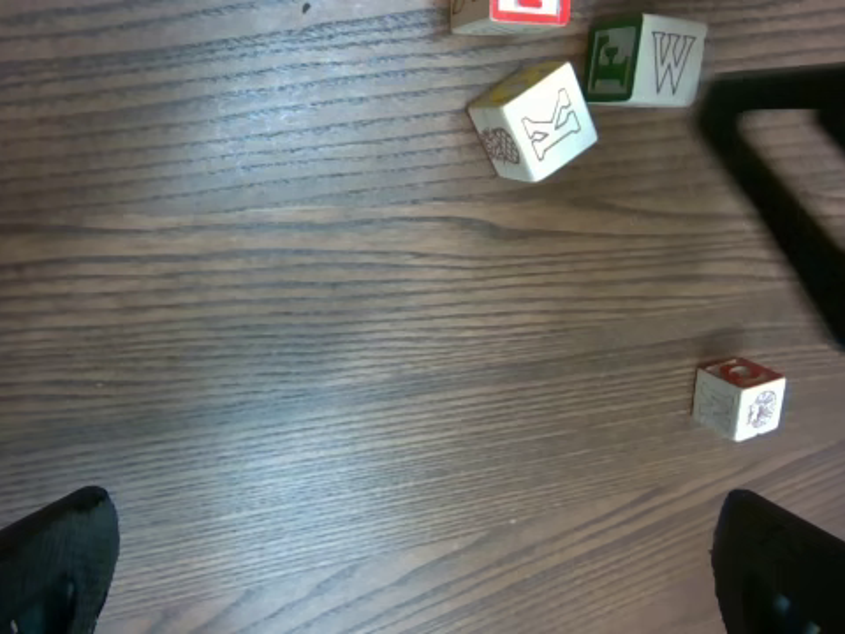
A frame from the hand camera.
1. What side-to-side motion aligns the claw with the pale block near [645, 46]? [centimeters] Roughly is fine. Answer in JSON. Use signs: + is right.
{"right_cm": 8}
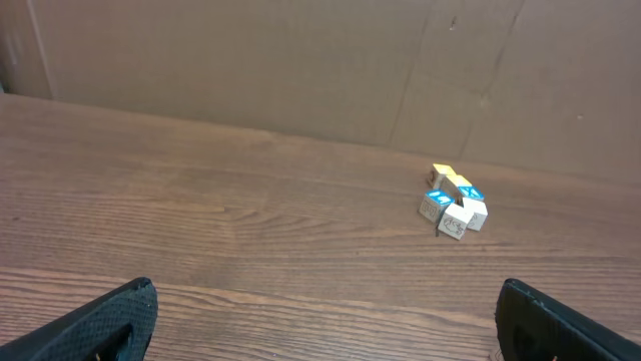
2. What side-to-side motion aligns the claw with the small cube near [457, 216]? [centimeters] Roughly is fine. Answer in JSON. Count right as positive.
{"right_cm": 17}
